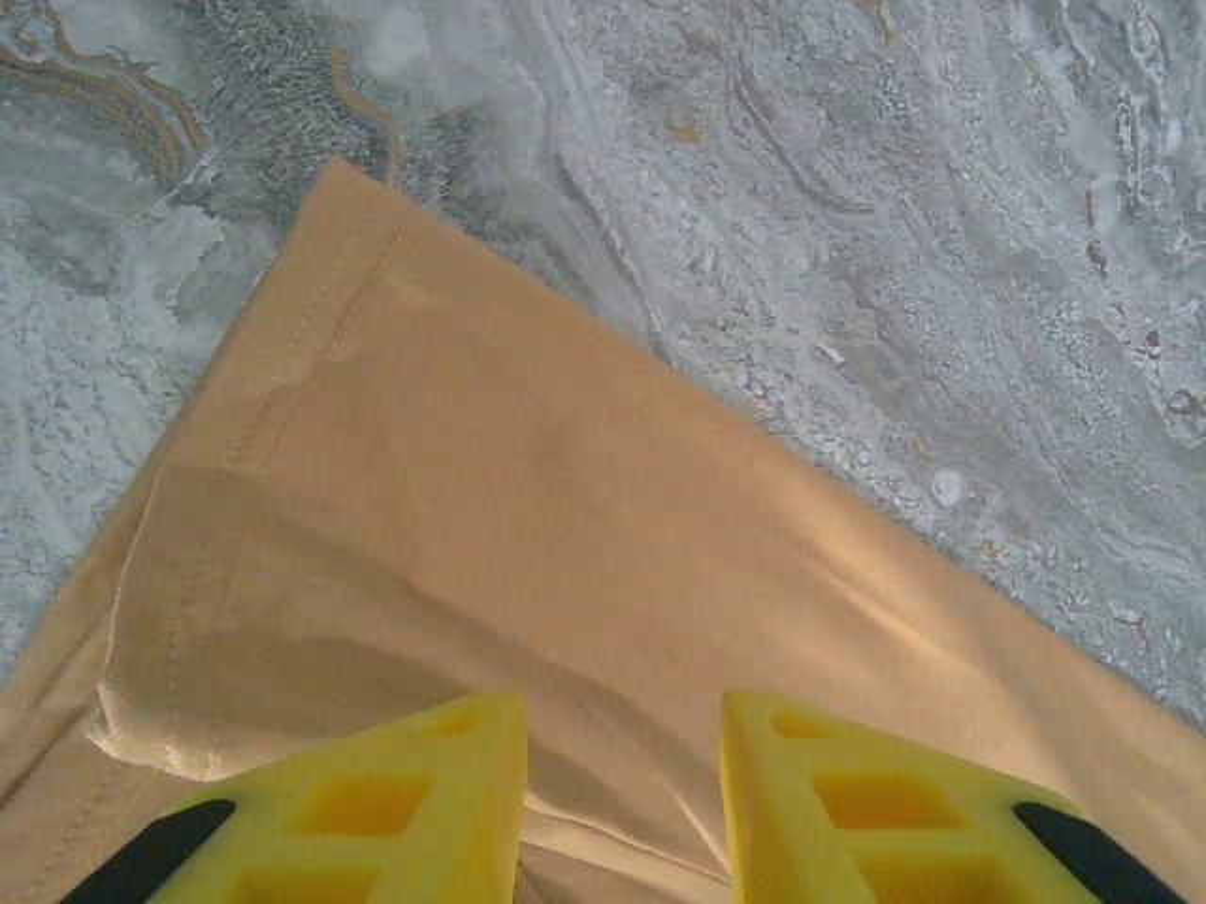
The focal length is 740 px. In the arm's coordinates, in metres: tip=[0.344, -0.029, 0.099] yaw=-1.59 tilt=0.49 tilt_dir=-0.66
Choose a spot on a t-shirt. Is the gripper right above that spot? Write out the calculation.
T-shirt: pixel (566, 509)
Spot straight below the gripper: (512, 584)
Error right in the image ≈ 0.013 m
Error up in the image ≈ 0.017 m
Image right, in the arm's axes = (cos(yaw), sin(yaw)) = (cos(-1.59), sin(-1.59)) = (-0.019, -1.000)
Image up, in the arm's axes = (-sin(yaw), cos(yaw)) = (1.000, -0.019)
Move = error right × image right + error up × image up = 0.013 × (-0.019, -1.000) + 0.017 × (1.000, -0.019) = (0.017, -0.013) m
New position = tip + move = (0.344, -0.029) + (0.017, -0.013) = (0.361, -0.042) m
Length of the move = √(0.017² + (-0.013)²) = 0.021 m
Lined up (within 0.02 m)? 0.021 ≥ 0.02, so no
